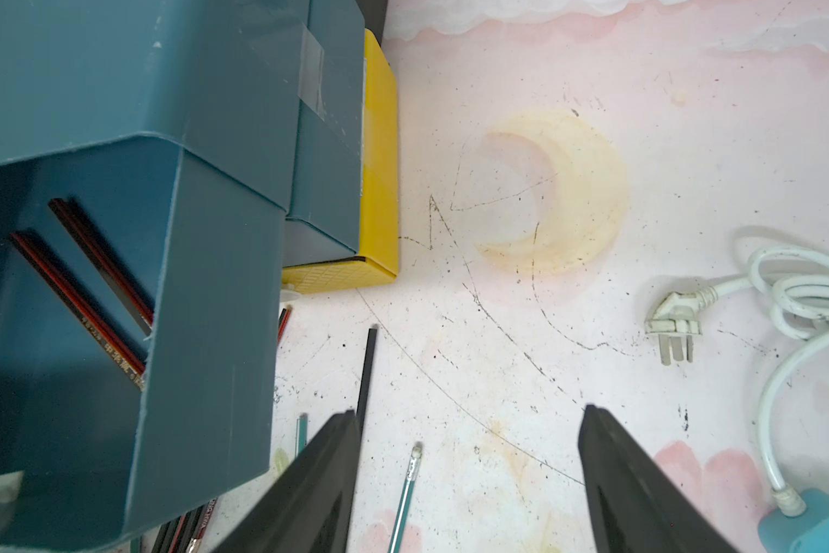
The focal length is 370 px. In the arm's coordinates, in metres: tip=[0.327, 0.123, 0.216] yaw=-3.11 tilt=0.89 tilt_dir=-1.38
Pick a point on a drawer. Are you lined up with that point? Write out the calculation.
Drawer: at (118, 73)
Spot straight below the gripper: (518, 408)
Gap right in the picture ≈ -0.128 m
Gap up in the picture ≈ 0.110 m
Picture right, in the arm's axes = (cos(yaw), sin(yaw)) = (cos(-3.11), sin(-3.11)) = (-1.000, -0.032)
Picture up, in the arm's axes = (-sin(yaw), cos(yaw)) = (0.032, -1.000)
Move = gap right · picture right + gap up · picture up = -0.128 · (-1.000, -0.032) + 0.110 · (0.032, -1.000) = (0.132, -0.106) m
Target = tip + move = (0.327, 0.123) + (0.132, -0.106) = (0.459, 0.017) m
Length of the move = √(0.132² + (-0.106)²) = 0.169 m
Lined up (within 0.02 m)? 0.169 ≥ 0.02, so no
